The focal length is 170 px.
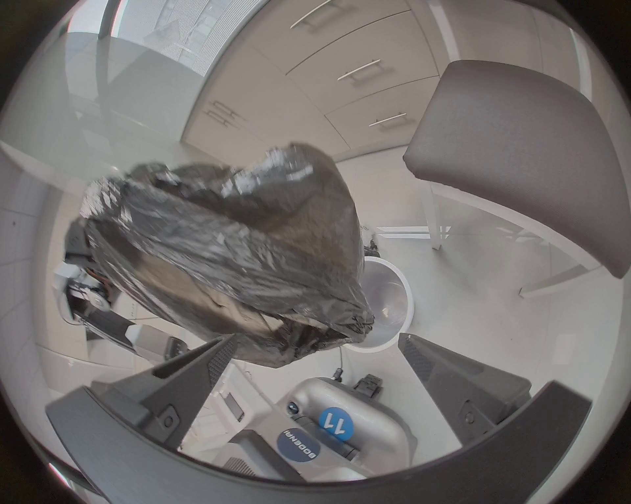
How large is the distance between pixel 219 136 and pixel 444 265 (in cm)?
121.0

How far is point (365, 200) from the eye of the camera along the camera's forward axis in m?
0.751

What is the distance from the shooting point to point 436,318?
0.458m

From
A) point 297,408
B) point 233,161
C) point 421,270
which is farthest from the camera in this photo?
point 233,161

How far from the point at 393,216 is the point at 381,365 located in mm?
576

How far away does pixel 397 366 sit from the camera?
1.599 feet

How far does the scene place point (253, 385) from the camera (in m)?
0.890

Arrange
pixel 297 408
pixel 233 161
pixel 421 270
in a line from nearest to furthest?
pixel 297 408
pixel 421 270
pixel 233 161

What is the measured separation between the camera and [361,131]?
622 mm

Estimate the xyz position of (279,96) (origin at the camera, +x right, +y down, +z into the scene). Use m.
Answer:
(-0.136, -0.603, 0.508)

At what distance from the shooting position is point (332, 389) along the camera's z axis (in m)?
0.387

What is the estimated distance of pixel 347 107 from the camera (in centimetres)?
51.9

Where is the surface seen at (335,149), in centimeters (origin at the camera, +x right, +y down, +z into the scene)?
(10.2, -51.2, 76.5)

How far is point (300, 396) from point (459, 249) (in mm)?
680

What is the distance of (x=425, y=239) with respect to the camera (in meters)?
0.545

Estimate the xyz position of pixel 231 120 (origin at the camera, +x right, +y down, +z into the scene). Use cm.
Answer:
(-40.0, -63.1, 63.9)

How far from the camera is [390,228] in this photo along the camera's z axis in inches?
25.29

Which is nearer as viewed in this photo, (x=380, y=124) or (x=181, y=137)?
(x=380, y=124)

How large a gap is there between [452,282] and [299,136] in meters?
0.877

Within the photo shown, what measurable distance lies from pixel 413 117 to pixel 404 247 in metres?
0.499

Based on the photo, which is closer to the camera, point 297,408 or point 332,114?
point 297,408

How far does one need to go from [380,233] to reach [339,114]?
51.3 cm

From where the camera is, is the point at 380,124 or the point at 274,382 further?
the point at 274,382
